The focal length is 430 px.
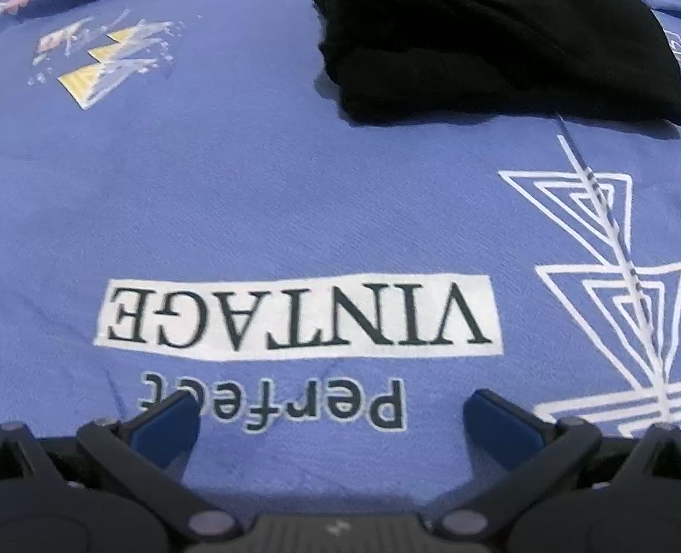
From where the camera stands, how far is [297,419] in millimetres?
140

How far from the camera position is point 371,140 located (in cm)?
21.3

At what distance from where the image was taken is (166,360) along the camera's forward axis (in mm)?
153

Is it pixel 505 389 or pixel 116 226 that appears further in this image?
pixel 116 226

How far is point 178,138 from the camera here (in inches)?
8.56

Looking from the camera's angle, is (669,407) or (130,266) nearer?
(669,407)

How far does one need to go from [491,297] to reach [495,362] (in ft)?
0.090

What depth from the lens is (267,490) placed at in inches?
5.02

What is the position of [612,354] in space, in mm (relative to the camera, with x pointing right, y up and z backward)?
(107, -30, -142)

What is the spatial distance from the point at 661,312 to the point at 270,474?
6.81 inches

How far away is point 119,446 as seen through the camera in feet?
0.253

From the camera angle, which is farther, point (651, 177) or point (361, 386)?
point (651, 177)

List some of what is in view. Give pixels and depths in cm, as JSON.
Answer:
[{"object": "black pants", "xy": [489, 26], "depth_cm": 18.4}, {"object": "blue printed bedsheet", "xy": [270, 176], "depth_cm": 20.1}]

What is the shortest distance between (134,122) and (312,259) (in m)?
0.151

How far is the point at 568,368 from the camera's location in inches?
5.59

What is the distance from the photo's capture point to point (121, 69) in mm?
259

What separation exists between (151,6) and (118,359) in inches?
14.69

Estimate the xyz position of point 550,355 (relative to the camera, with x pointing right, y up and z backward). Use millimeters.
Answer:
(79, -29, -146)
